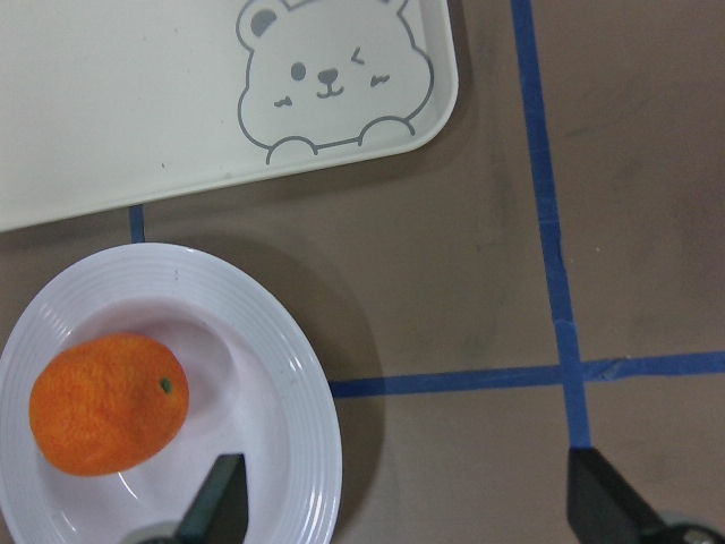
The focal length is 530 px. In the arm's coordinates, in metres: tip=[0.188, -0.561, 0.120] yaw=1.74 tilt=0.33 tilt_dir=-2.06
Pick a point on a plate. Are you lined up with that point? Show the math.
Plate: pixel (263, 405)
Going straight down, the gripper lands at: (450, 400)
Gap right in the picture ≈ -0.101 m
Gap up in the picture ≈ -0.002 m
Picture right, in the arm's axes = (cos(yaw), sin(yaw)) = (cos(1.74), sin(1.74)) = (-0.168, 0.986)
Picture up, in the arm's axes = (-sin(yaw), cos(yaw)) = (-0.986, -0.168)
Move = gap right · picture right + gap up · picture up = -0.101 · (-0.168, 0.986) + (-0.002) · (-0.986, -0.168) = (0.019, -0.099) m
Target = tip + move = (0.188, -0.561) + (0.019, -0.099) = (0.207, -0.660) m
Distance to move = √(0.019² + (-0.099)²) = 0.101 m
Lined up (within 0.02 m)? 0.101 ≥ 0.02, so no
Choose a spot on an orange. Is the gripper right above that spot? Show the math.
Orange: pixel (109, 399)
Going straight down, the gripper lands at: (450, 400)
Gap right in the picture ≈ -0.157 m
Gap up in the picture ≈ 0.008 m
Picture right, in the arm's axes = (cos(yaw), sin(yaw)) = (cos(1.74), sin(1.74)) = (-0.168, 0.986)
Picture up, in the arm's axes = (-sin(yaw), cos(yaw)) = (-0.986, -0.168)
Move = gap right · picture right + gap up · picture up = -0.157 · (-0.168, 0.986) + 0.008 · (-0.986, -0.168) = (0.018, -0.156) m
Target = tip + move = (0.188, -0.561) + (0.018, -0.156) = (0.206, -0.717) m
Distance to move = √(0.018² + (-0.156)²) = 0.157 m
Lined up (within 0.02 m)? 0.157 ≥ 0.02, so no
